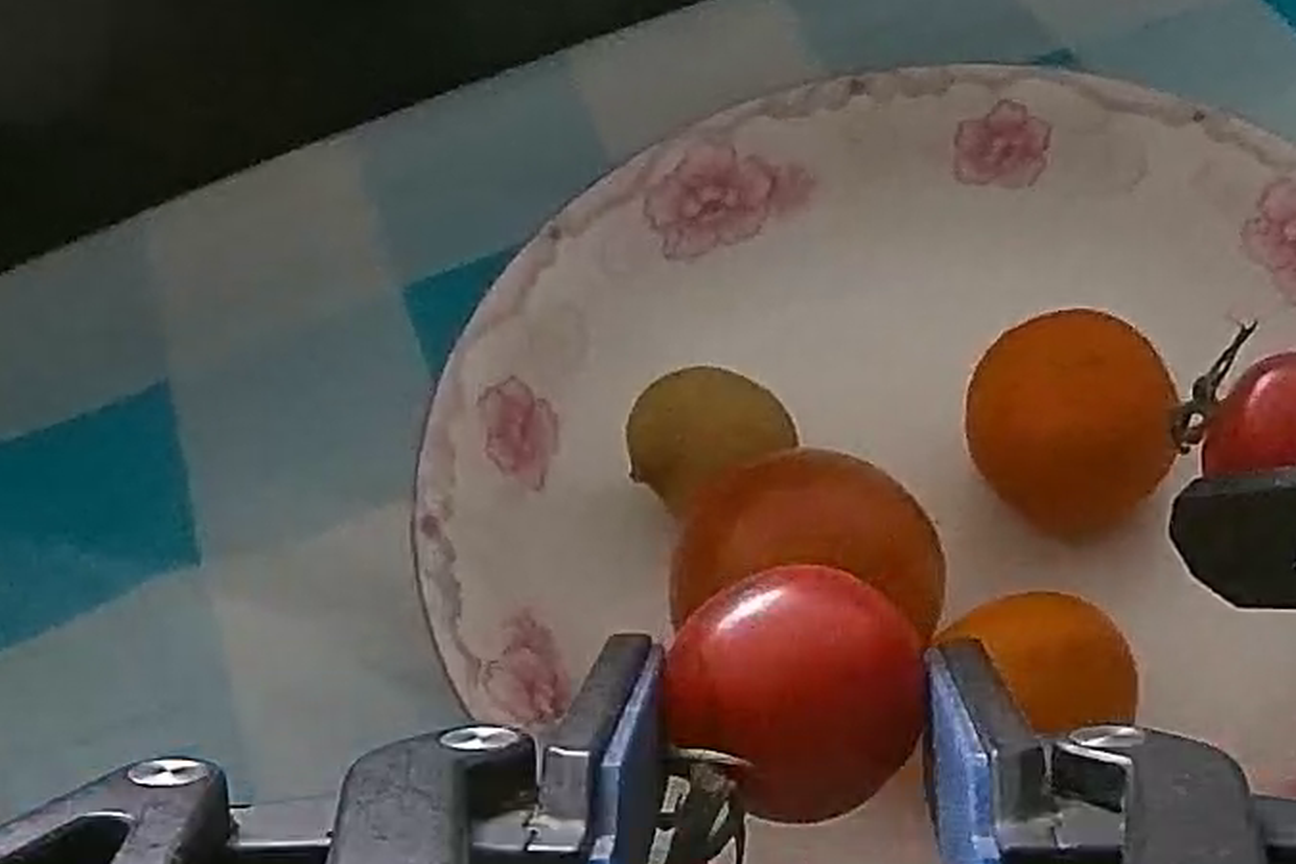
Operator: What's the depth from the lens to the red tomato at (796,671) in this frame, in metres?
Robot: 0.134 metres
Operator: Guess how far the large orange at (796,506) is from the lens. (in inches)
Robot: 7.8 inches
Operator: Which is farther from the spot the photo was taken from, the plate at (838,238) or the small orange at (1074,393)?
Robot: the plate
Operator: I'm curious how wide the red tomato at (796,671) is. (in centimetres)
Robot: 2.5 centimetres
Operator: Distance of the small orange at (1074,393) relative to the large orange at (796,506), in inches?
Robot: 2.0 inches
